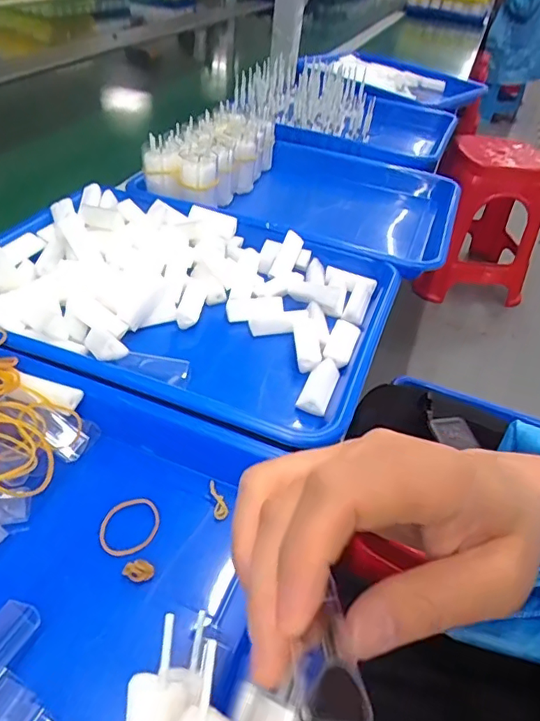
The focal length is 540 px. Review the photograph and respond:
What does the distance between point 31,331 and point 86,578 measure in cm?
19.4

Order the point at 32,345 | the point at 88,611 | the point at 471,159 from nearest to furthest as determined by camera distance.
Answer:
1. the point at 88,611
2. the point at 32,345
3. the point at 471,159

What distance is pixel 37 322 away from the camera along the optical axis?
0.396m

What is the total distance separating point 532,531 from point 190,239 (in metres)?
0.391

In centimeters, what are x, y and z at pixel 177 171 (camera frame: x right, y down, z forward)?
(-9.3, -19.0, 54.1)

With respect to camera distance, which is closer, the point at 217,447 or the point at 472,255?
the point at 217,447

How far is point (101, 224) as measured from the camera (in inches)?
19.81

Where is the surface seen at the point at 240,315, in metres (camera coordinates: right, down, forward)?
(-0.024, -0.037, 0.436)

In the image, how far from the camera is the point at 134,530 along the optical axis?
286 millimetres

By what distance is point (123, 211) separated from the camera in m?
0.499

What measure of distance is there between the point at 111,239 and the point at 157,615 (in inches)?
12.61

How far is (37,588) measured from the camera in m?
0.261

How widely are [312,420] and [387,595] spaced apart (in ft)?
0.670

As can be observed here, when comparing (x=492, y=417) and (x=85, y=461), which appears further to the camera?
(x=492, y=417)

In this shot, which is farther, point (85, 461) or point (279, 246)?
point (279, 246)

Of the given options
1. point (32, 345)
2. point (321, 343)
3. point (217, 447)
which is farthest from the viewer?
point (321, 343)

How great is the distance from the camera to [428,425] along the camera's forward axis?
0.701 m

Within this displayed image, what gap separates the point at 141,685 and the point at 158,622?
0.350 feet

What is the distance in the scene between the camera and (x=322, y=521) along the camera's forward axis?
149 mm

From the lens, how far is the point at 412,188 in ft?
2.237

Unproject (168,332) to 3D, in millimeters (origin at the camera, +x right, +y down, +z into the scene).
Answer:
(-80, -22, 423)

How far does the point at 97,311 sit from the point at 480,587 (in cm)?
32.8

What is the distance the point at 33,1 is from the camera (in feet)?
6.077
